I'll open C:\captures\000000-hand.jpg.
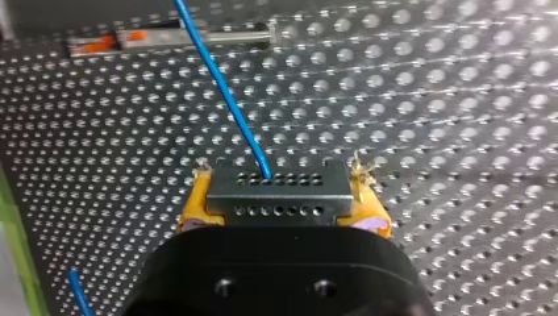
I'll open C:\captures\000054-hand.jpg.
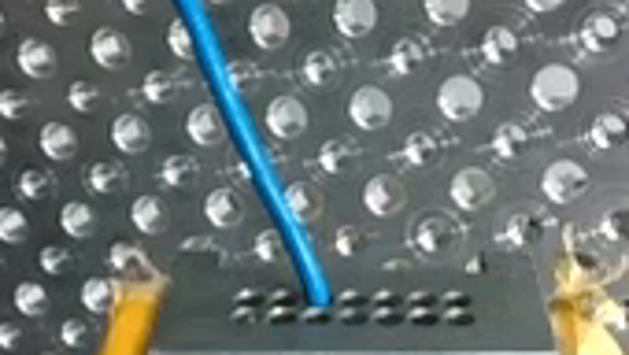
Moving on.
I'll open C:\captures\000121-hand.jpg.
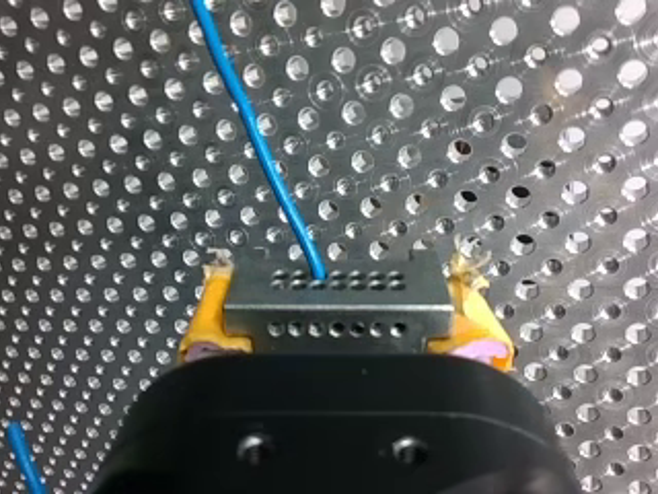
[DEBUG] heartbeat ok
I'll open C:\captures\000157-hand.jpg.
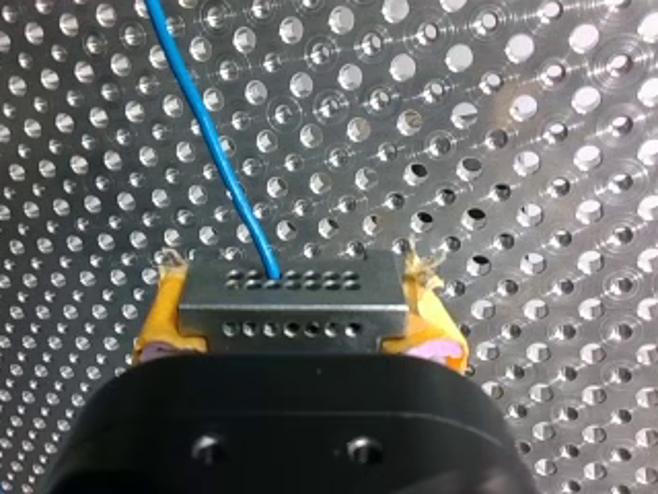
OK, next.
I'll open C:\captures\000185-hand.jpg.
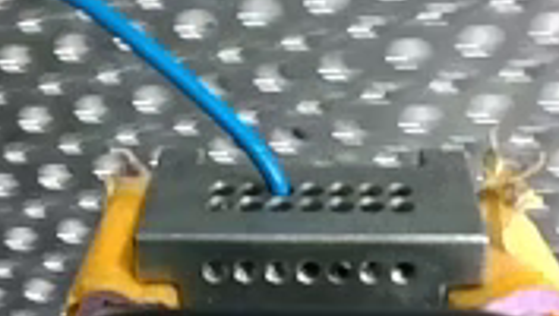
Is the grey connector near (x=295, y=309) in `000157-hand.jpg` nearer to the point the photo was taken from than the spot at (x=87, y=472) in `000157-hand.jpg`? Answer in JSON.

{"answer": false}

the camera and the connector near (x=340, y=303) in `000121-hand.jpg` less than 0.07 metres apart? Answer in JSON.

{"answer": false}

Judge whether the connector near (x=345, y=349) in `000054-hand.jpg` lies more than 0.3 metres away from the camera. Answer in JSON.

{"answer": false}

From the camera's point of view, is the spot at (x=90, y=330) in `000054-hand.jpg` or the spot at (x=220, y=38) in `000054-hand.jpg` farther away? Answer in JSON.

{"answer": "spot at (x=90, y=330) in `000054-hand.jpg`"}

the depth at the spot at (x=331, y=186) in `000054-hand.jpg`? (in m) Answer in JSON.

{"answer_m": 0.249}

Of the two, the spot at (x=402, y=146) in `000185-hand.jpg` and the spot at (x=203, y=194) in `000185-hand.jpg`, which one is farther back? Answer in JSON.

{"answer": "spot at (x=402, y=146) in `000185-hand.jpg`"}

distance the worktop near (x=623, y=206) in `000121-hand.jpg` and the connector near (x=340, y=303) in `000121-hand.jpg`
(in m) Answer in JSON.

{"answer_m": 0.153}

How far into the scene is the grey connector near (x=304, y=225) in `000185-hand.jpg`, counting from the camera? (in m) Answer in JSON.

{"answer_m": 0.117}

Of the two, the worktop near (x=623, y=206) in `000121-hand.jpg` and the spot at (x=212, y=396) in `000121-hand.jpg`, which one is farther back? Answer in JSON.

{"answer": "worktop near (x=623, y=206) in `000121-hand.jpg`"}

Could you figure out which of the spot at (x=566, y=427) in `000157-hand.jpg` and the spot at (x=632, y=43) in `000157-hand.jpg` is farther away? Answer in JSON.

{"answer": "spot at (x=566, y=427) in `000157-hand.jpg`"}

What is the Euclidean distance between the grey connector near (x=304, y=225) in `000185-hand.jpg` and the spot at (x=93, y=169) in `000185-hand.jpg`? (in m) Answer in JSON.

{"answer_m": 0.200}

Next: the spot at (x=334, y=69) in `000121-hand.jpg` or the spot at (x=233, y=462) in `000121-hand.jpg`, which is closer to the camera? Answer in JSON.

{"answer": "spot at (x=233, y=462) in `000121-hand.jpg`"}

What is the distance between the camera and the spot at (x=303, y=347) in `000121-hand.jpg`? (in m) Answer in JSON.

{"answer_m": 0.119}

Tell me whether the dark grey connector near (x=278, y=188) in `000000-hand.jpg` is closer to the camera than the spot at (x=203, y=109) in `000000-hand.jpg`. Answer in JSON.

{"answer": true}

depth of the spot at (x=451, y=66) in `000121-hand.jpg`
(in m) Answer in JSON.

{"answer_m": 0.223}

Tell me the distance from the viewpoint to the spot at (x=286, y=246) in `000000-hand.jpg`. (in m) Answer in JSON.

{"answer_m": 0.084}

